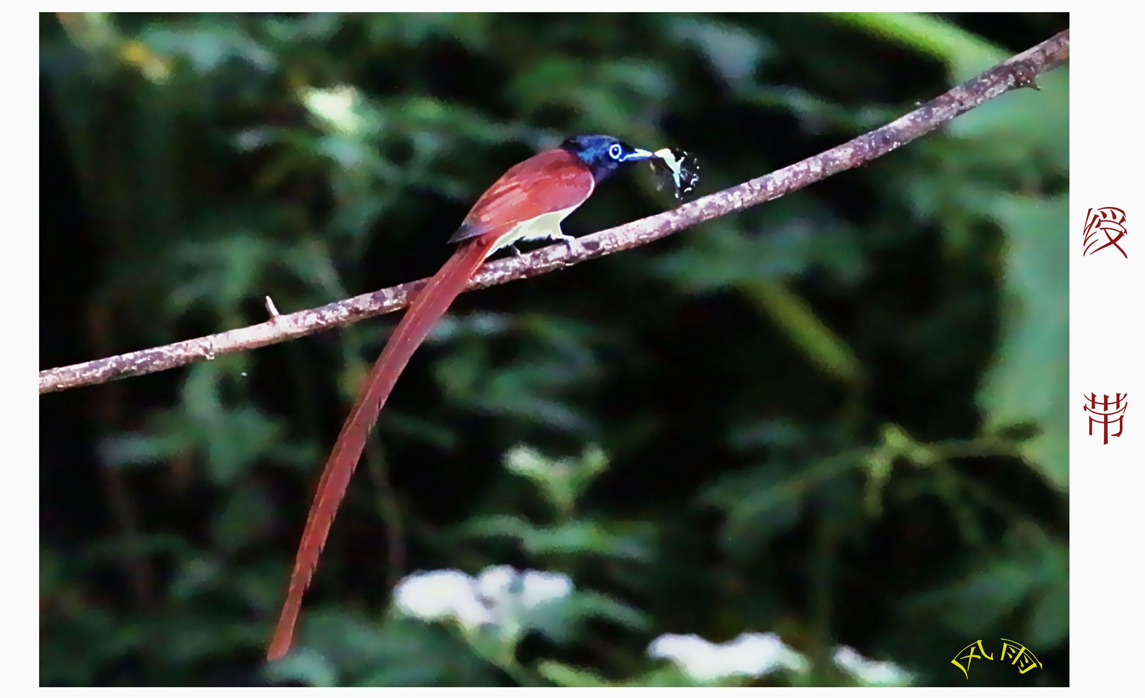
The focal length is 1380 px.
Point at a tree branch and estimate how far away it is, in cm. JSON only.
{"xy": [590, 243], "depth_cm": 71.8}
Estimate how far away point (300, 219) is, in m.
0.833
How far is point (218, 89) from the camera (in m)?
0.838
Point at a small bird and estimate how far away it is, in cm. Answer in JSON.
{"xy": [478, 241], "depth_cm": 69.5}
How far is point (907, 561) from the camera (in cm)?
80.2
